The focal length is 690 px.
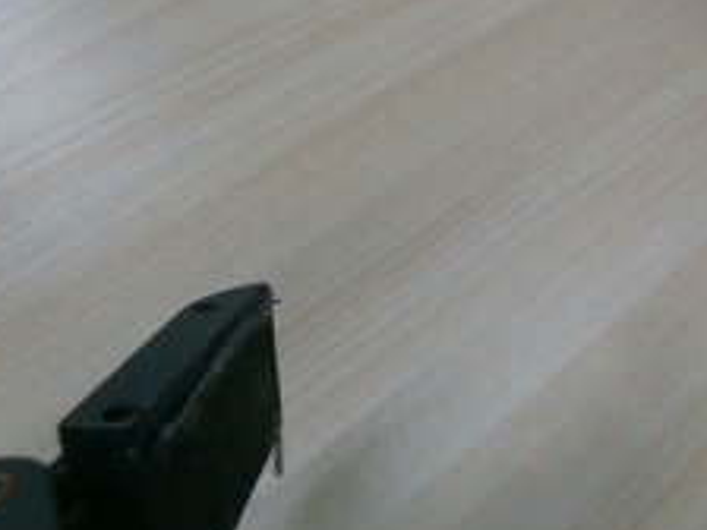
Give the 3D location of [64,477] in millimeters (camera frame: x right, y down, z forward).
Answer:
(-26, 20, 69)

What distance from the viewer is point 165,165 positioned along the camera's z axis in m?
0.165

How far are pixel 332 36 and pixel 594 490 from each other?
131mm

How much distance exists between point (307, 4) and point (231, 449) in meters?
0.142

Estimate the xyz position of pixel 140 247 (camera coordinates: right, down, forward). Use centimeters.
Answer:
(-4.3, -0.4, 15.3)

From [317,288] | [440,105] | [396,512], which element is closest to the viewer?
[396,512]

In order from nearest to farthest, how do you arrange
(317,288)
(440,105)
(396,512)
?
(396,512) < (317,288) < (440,105)

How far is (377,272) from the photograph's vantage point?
14.2 centimetres

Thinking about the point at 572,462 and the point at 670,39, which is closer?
the point at 572,462

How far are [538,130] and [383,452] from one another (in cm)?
8.4

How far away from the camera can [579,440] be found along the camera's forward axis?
0.387 feet

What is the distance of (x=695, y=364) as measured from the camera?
0.403 feet

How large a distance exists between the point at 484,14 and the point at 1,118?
12.2 centimetres

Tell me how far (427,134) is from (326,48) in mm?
40

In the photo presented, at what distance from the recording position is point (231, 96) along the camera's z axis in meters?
0.175

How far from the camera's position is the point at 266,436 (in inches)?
4.02

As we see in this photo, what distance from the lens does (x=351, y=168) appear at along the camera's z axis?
0.519ft

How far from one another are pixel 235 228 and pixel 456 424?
0.064 m

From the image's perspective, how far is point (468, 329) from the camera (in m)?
0.133

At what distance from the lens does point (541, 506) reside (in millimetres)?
113

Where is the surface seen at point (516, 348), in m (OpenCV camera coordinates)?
(0.032, 0.016, 0.129)

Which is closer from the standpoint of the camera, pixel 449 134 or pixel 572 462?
pixel 572 462
